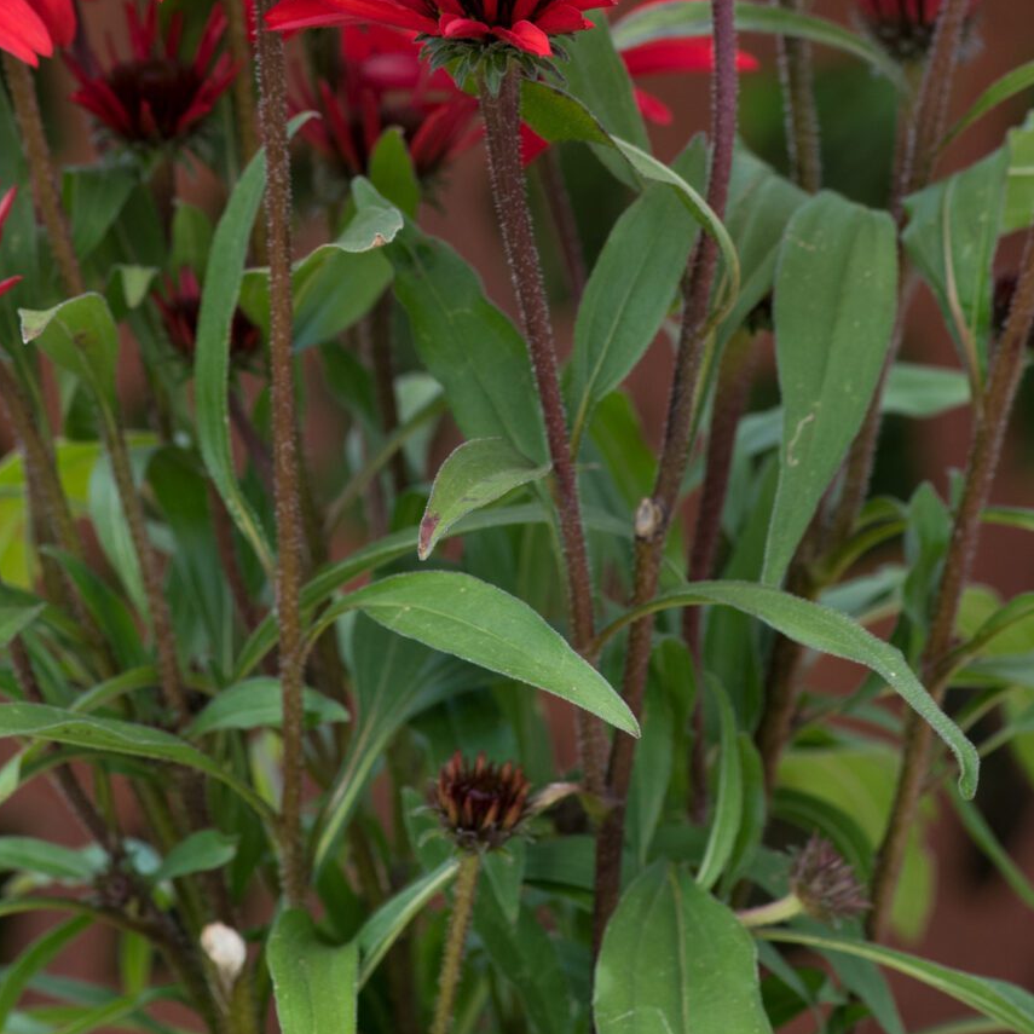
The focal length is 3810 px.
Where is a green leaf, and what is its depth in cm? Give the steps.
Pixel: (220, 346)
Edges: (256, 155), (256, 554)
Size in the image = 554 - 155 = 399 px
Physical size ≈ 6.3 cm
Depth = focal length × physical size / size in the image = 3810 × 6.3 / 399 = 60.2 cm
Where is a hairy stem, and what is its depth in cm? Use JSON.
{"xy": [999, 368], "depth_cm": 60.4}
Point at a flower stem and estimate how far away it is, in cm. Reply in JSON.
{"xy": [691, 312], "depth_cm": 59.4}
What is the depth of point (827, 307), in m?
0.600
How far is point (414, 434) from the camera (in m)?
0.682
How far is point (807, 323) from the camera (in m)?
0.598
